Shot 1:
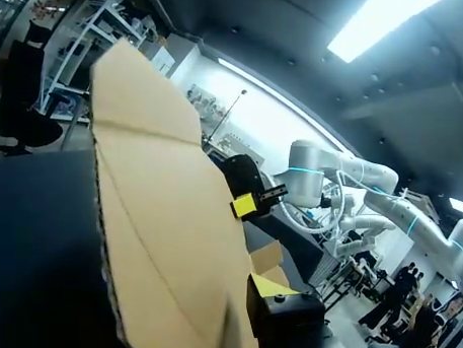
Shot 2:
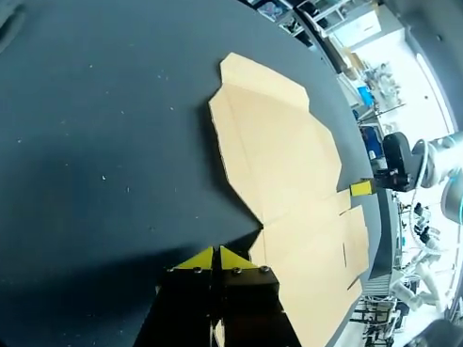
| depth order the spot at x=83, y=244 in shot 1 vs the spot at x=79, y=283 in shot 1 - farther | spot at x=83, y=244 in shot 1 |
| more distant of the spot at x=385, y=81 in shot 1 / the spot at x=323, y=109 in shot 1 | spot at x=323, y=109 in shot 1 |
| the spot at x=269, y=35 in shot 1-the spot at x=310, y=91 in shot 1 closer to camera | spot at x=269, y=35 in shot 1 |
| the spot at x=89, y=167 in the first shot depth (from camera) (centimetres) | 39 |
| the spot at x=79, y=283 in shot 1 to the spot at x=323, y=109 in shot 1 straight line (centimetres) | 505 |
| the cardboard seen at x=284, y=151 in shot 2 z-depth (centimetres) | 21 |
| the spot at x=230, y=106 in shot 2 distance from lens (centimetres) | 18 |
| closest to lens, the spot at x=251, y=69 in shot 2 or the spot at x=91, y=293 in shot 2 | spot at x=91, y=293 in shot 2 |
